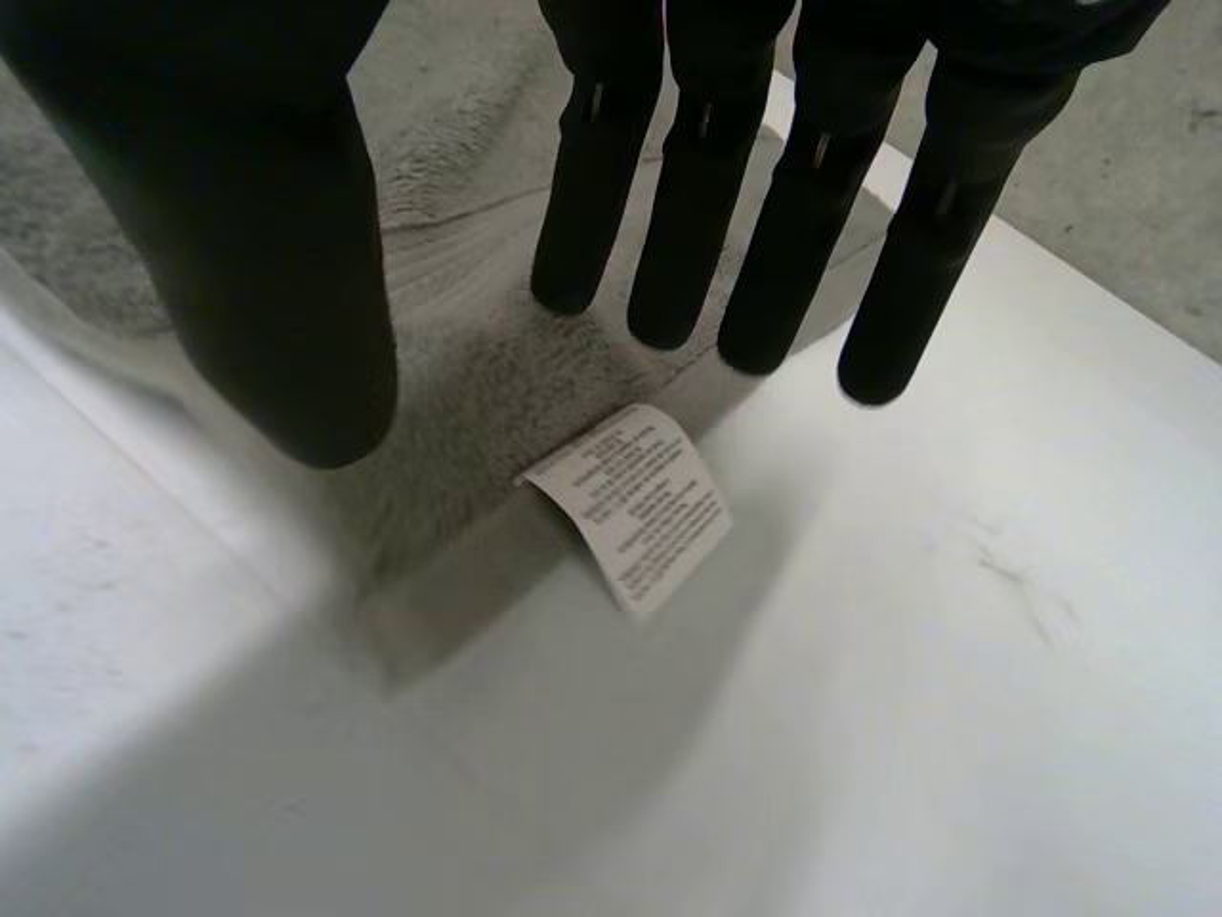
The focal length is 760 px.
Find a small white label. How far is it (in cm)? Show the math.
Pixel: (634, 486)
Opposite edges: (588, 434), (693, 570)
Apparent span = √((693 - 588)² + (570 - 434)²) = 172 px
Physical span ≈ 4.1 cm
Distance = focal length × physical span / apparent span = 760 × 4.1 / 172 = 18.1 cm
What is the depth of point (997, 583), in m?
0.222
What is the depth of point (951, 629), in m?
0.201
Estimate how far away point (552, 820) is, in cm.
12.7
